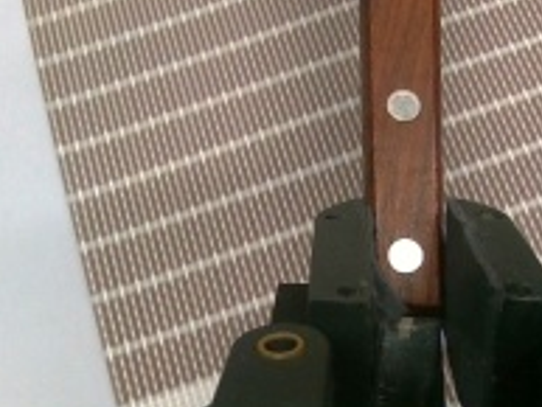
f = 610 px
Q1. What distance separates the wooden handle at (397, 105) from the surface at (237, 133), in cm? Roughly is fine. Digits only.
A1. 6

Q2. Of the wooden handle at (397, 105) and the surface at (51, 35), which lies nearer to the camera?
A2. wooden handle at (397, 105)

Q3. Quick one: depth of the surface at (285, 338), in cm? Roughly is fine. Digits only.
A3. 7

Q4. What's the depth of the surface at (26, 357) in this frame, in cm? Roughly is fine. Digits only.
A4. 14

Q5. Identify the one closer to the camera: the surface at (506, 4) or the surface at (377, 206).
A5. surface at (377, 206)

